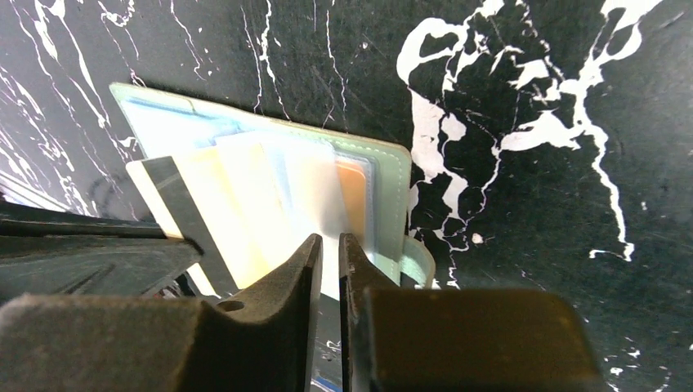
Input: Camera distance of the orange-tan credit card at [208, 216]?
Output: 6.4 inches.
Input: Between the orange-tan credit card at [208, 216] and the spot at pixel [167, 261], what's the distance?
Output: 1.1 inches.
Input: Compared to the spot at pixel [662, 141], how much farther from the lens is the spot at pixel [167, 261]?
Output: 3.1 inches.
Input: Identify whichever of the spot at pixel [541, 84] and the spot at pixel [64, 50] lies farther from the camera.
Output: The spot at pixel [64, 50].
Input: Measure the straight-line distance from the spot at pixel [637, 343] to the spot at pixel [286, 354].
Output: 4.8 inches.
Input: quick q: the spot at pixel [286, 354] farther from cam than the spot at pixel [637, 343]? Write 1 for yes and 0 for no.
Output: 0
